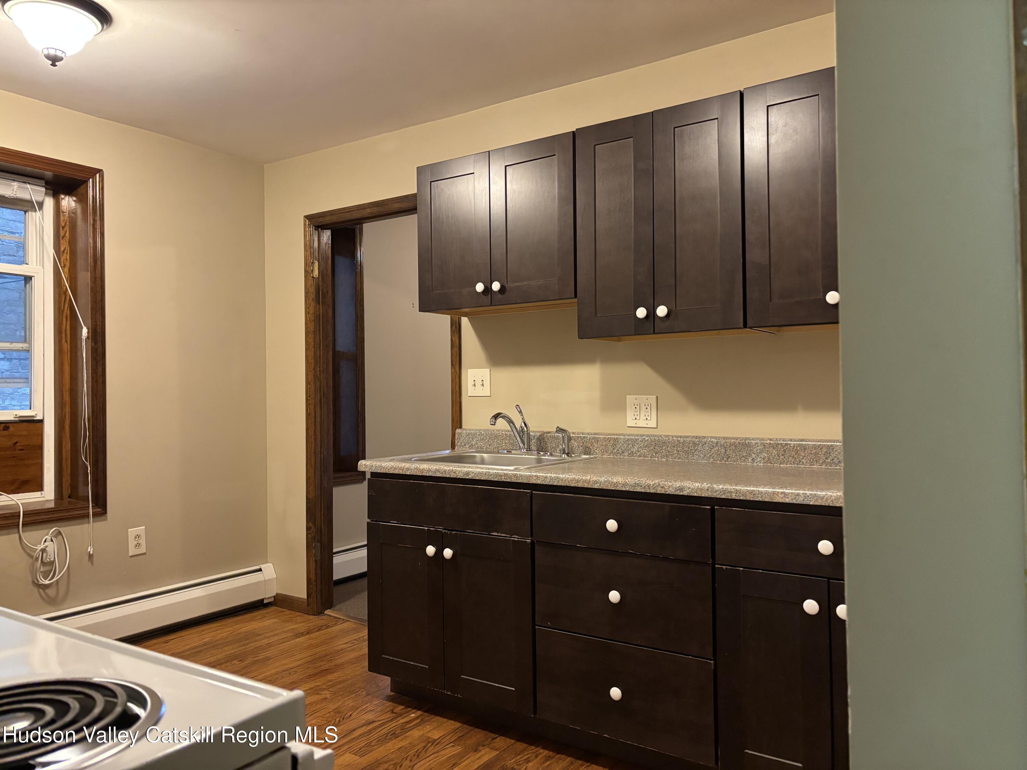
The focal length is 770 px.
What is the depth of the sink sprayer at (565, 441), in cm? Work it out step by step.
Edge pixels: (559, 426), (568, 456)
Physical span ≈ 12.7 cm
Span in pixels = √((568 - 559)² + (456 - 426)²) = 31 px
Distance from the camera = focal length · physical span / span in pixels = 770 · 12.7 / 31 = 315.5 cm
